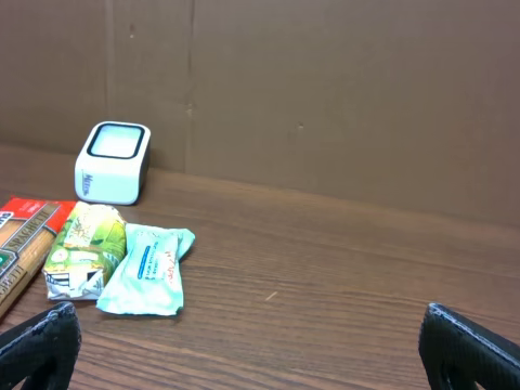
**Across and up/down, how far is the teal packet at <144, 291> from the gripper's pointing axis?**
9.8 centimeters left / 14.8 centimeters down.

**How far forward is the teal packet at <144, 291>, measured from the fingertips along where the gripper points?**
~18.8 centimeters.

